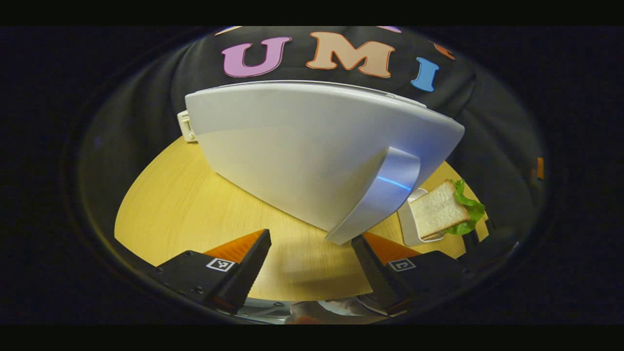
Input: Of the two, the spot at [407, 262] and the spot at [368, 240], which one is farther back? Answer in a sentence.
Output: When the spot at [407, 262] and the spot at [368, 240] are compared by camera distance, the farther is the spot at [368, 240].
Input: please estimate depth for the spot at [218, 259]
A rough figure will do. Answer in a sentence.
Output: The spot at [218, 259] has a depth from the camera of 7 centimetres.
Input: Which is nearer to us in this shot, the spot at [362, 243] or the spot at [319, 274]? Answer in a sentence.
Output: In the comparison between the spot at [362, 243] and the spot at [319, 274], the closer to the camera is the spot at [362, 243].
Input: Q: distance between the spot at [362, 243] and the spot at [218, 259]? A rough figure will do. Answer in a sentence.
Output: In the real scene, the spot at [362, 243] and the spot at [218, 259] are separated by 11 centimetres, point to point.
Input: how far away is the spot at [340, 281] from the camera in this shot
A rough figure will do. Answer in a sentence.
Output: Seen from the camera, the spot at [340, 281] lies at a depth of 18 centimetres.
